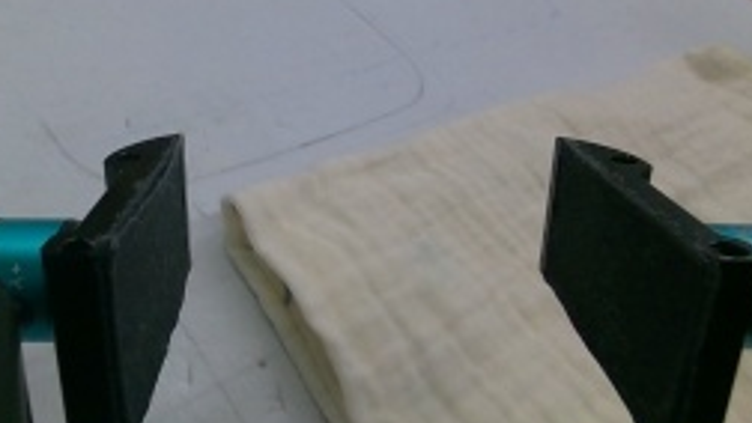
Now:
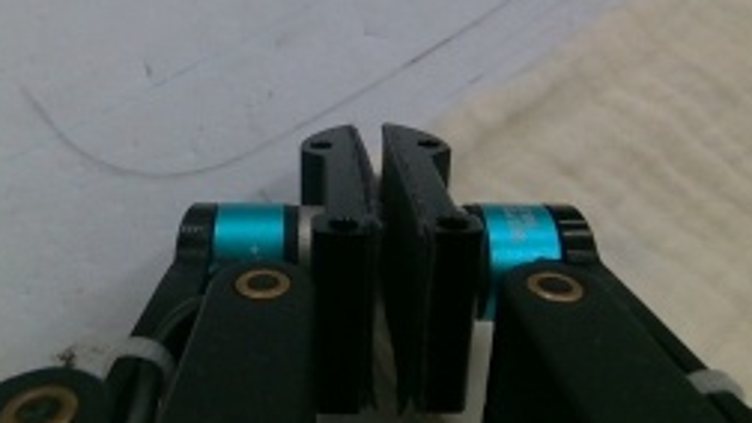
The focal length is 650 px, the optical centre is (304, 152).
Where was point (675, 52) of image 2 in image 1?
[472, 155]
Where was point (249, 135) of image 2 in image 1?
[190, 165]
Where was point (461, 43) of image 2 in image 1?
[334, 133]
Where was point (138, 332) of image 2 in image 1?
on the gripper
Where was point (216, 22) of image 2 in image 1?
[174, 100]
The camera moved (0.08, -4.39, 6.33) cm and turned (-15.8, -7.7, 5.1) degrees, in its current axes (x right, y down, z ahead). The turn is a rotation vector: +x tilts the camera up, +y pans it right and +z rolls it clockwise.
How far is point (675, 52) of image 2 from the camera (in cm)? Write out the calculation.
Match in image 1: (472, 155)
Lens distortion: small
With the camera's turn undone = (472, 155) rotated by (15.8, 7.7, -5.1) degrees = (570, -54)
Parallax in y = -54 − 52 = -106 px
Pixels from centre = -54 − 152 = -206 px
Depth = (focal length × move down − pixels from centre × move ahead) / parallax = (650 × (-4.39) − (-206) × 6.33) / (-106) = (-2853.5 − (-1303.98)) / (-106) = -1549.52 / (-106) = 14.6 cm
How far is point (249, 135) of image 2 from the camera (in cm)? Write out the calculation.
Match in image 1: (190, 165)
Lens distortion: small
With the camera's turn undone = (190, 165) rotated by (15.8, 7.7, -5.1) degrees = (270, -10)
Parallax in y = -10 − 135 = -145 px
Pixels from centre = -10 − 152 = -162 px
Depth = (focal length × move down − pixels from centre × move ahead) / parallax = (650 × (-4.39) − (-162) × 6.33) / (-145) = (-2853.5 − (-1025.46)) / (-145) = -1828.04 / (-145) = 12.6 cm
